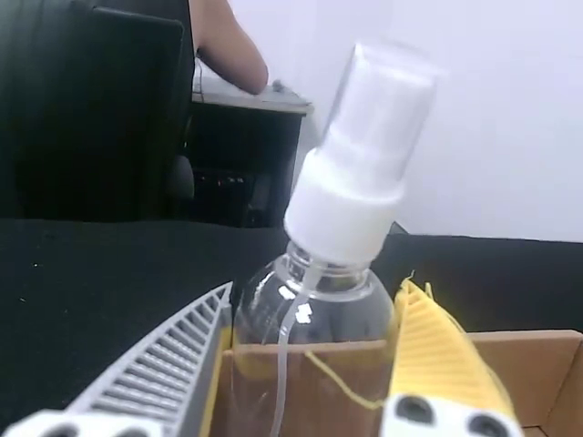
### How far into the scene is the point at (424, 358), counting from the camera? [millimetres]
92 mm

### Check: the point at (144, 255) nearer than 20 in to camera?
yes

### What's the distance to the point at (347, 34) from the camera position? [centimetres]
162.0 cm

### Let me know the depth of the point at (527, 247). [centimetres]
41.7 cm

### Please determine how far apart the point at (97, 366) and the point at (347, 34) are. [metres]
1.655 m

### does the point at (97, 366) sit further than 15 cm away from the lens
yes

